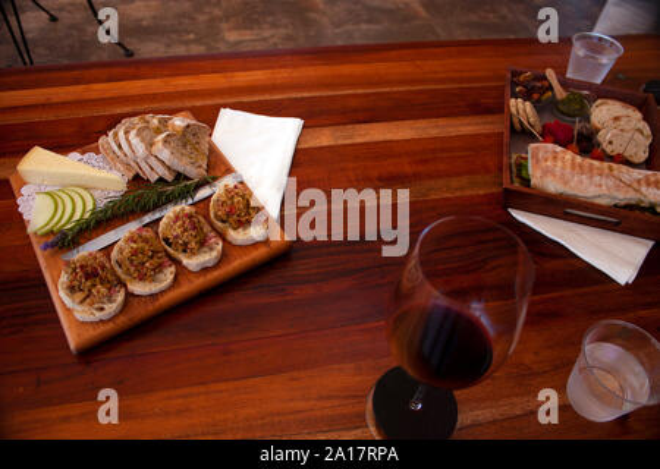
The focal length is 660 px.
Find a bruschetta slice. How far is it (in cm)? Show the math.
Position in the image: (238, 213)
Edges: (222, 179), (254, 242)
Size in the image = √((254 − 222)² + (242 − 179)²) = 71 px
Real size ≈ 8.4 cm
Depth = focal length × real size ÷ size in the image = 660 × 8.4 ÷ 71 = 78.1 cm
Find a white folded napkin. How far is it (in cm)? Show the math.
Position in the image: (594, 245)
Edges: (509, 211), (643, 263)
Size in the image = √((643 − 509)² + (263 − 211)²) = 144 px
Real size ≈ 17.1 cm
Depth = focal length × real size ÷ size in the image = 660 × 17.1 ÷ 144 = 78.4 cm
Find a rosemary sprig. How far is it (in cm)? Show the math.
Position in the image: (129, 207)
Edges: (41, 245), (216, 176)
Size in the image = √((216 − 41)² + (245 − 176)²) = 188 px
Real size ≈ 22.8 cm
Depth = focal length × real size ÷ size in the image = 660 × 22.8 ÷ 188 = 80.0 cm
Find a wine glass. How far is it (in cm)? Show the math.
Position in the image: (449, 323)
Edges: (396, 437), (493, 223)
Size in the image = √((493 − 396)² + (437 − 223)²) = 235 px
Real size ≈ 19.7 cm
Depth = focal length × real size ÷ size in the image = 660 × 19.7 ÷ 235 = 55.3 cm
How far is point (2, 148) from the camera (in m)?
0.886
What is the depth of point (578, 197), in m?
0.804
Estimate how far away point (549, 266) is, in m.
0.780
